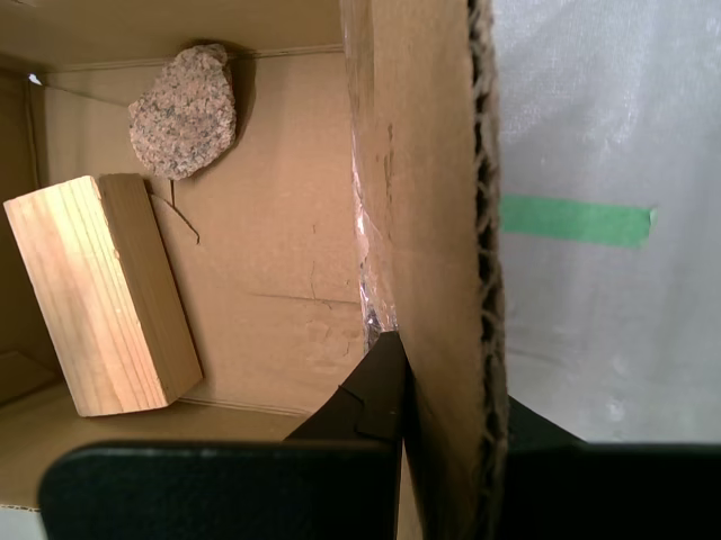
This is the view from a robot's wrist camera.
Would the rock at x=183, y=109 make it through a 70 mm-wide passage? Answer yes or no.
yes
how far apart the rock at x=183, y=109 and the wooden block at x=103, y=293
about 98 mm
